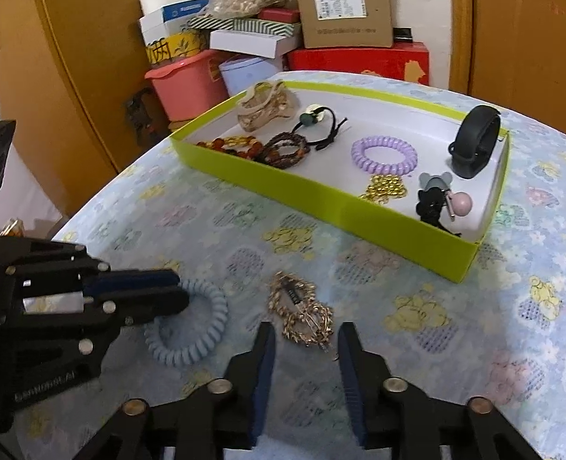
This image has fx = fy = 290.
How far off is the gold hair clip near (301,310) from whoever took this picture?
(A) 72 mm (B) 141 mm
(B)
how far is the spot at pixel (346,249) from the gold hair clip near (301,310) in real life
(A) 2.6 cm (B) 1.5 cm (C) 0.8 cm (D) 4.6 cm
(D)
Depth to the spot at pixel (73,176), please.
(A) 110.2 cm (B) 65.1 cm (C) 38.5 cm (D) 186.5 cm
(B)
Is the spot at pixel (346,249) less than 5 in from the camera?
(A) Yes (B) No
(B)
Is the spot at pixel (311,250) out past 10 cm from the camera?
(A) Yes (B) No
(A)
